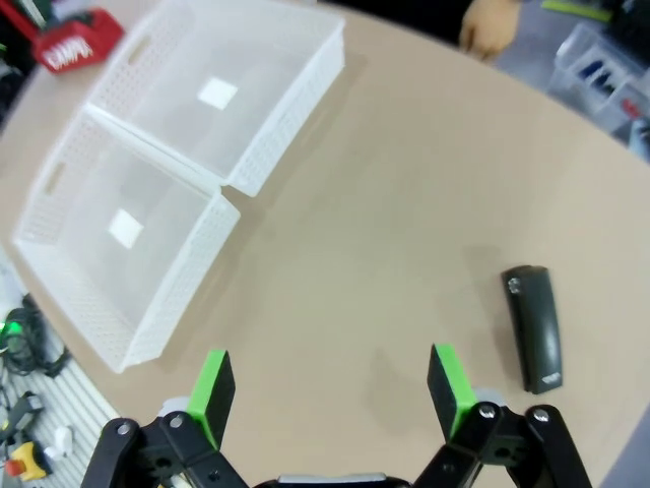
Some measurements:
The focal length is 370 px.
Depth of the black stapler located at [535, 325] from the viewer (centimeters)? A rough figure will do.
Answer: About 27 centimeters from the camera.
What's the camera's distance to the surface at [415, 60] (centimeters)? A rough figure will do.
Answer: Maybe 38 centimeters.
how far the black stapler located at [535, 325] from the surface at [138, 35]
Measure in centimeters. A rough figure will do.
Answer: About 58 centimeters apart.
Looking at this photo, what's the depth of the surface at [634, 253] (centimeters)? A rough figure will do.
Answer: Close to 29 centimeters.
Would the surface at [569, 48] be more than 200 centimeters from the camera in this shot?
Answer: no
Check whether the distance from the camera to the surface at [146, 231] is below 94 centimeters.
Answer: yes
